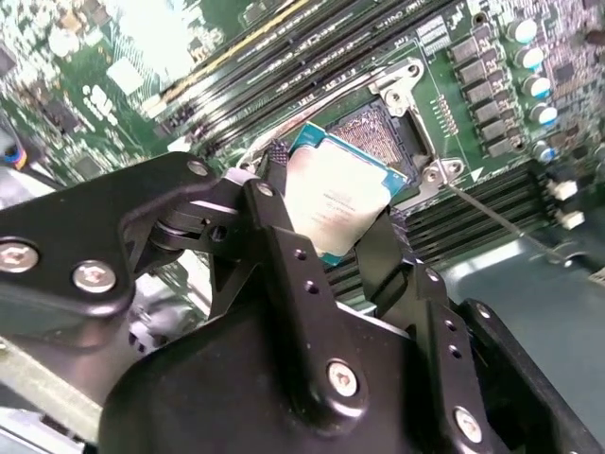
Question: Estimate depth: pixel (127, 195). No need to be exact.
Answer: roughly 8 cm

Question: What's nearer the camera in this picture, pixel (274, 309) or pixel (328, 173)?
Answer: pixel (274, 309)

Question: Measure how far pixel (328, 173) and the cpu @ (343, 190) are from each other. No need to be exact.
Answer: roughly 1 cm

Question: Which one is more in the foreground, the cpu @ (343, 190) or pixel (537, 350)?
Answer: the cpu @ (343, 190)

